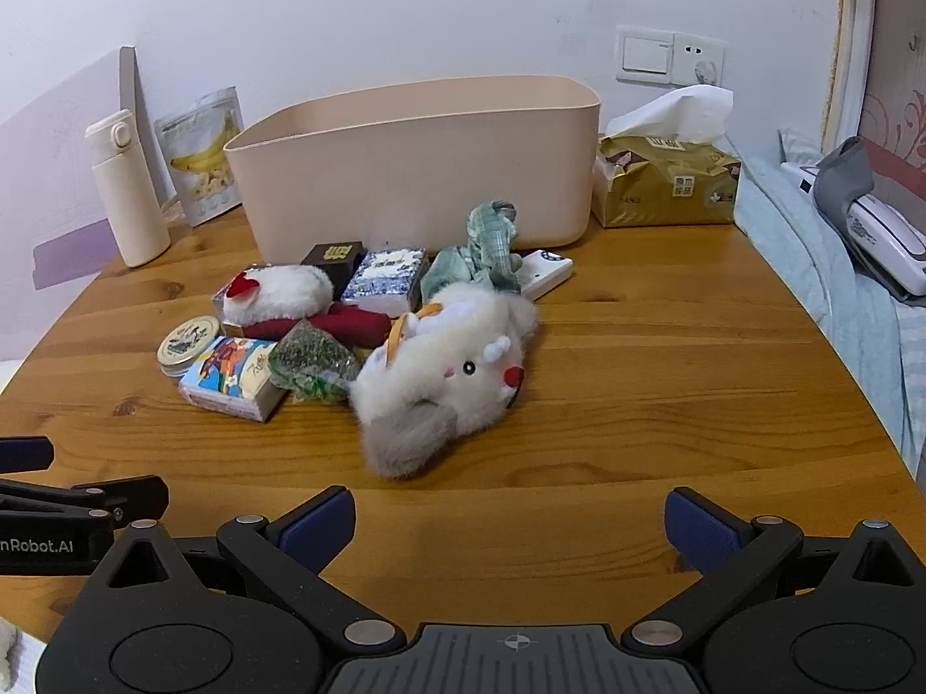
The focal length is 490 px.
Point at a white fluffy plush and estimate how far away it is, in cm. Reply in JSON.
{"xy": [454, 377], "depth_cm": 22.0}
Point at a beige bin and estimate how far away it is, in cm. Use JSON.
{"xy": [392, 165], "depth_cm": 30.0}
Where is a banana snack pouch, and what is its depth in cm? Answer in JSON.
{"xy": [193, 136], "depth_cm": 43.4}
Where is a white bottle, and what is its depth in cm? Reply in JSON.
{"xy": [131, 233], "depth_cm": 39.6}
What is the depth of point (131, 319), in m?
0.340
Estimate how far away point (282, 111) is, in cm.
39.7
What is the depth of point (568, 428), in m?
0.242
